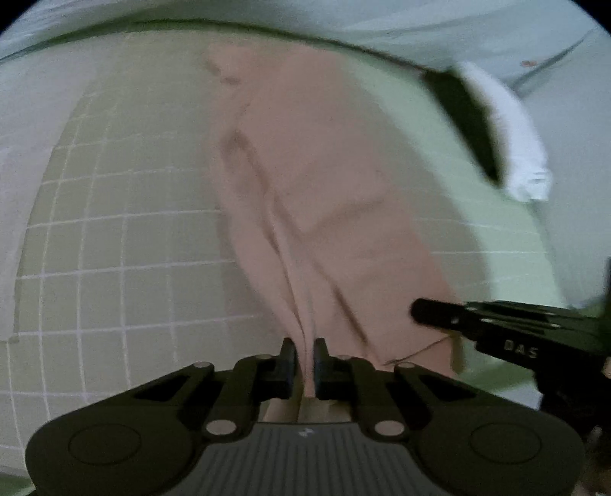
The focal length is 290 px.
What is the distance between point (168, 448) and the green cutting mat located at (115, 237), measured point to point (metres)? Around 0.198m.
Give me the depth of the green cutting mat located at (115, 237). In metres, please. The green cutting mat located at (115, 237) sits about 0.187m away.
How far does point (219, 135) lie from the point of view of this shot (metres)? Approximately 0.254m.
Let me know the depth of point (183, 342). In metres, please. 0.186m, roughly.
